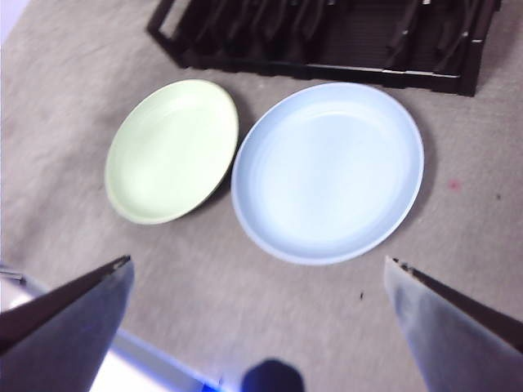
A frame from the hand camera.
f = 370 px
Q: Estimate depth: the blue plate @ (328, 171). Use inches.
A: 16 inches from the camera.
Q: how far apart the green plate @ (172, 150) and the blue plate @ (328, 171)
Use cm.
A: Around 22 centimeters.
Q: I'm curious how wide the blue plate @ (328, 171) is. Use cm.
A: 20 centimeters, roughly.
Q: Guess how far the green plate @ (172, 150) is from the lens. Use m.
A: Depth: 0.50 meters.
